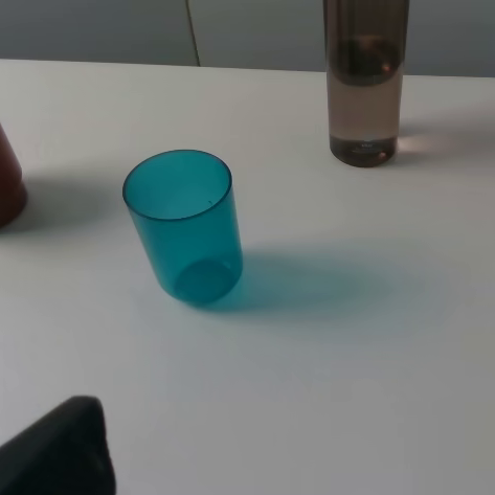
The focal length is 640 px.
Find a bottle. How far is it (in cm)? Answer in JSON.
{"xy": [364, 79], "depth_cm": 50.9}
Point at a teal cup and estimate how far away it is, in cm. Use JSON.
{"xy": [186, 225], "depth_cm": 39.6}
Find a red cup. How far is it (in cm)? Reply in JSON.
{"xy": [6, 173], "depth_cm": 50.5}
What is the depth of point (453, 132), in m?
0.611
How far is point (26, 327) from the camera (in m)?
0.450
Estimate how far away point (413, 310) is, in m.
0.465
